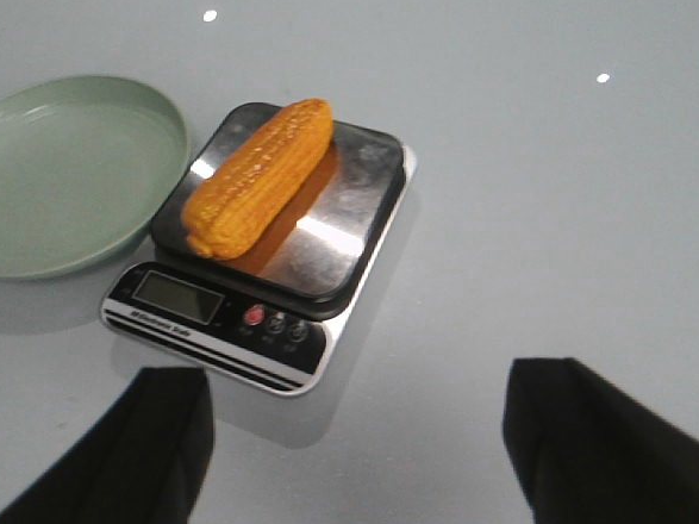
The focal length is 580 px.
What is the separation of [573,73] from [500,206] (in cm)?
15.7

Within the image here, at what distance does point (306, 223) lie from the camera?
14.41 inches

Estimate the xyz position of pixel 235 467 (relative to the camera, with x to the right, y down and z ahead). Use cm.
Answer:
(-6.2, 11.2, 32.5)

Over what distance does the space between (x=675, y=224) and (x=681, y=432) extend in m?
0.352

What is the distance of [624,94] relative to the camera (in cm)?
46.5

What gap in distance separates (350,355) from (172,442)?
273 mm

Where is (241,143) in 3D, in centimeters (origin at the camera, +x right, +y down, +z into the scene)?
(-7.6, -8.3, 40.8)

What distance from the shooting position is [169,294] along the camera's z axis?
36.0 cm

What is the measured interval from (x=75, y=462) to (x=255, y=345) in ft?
0.848

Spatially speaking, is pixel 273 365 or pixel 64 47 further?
pixel 64 47

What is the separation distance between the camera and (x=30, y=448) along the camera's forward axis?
338 mm

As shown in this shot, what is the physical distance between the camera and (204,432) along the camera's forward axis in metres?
0.099

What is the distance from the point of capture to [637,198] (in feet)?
1.338

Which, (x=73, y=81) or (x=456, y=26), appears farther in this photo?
(x=456, y=26)

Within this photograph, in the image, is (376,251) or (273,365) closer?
(273,365)

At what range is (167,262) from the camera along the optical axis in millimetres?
371

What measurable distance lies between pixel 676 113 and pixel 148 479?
0.484m

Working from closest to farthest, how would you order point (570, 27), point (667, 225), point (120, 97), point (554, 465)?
1. point (554, 465)
2. point (667, 225)
3. point (120, 97)
4. point (570, 27)

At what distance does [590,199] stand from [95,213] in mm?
349

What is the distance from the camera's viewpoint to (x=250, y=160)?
0.347 m

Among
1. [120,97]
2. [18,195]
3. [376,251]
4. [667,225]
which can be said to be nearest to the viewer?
[376,251]

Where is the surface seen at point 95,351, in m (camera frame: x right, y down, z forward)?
(-0.158, 0.056, 0.369)

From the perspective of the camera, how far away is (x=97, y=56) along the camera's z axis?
534 millimetres
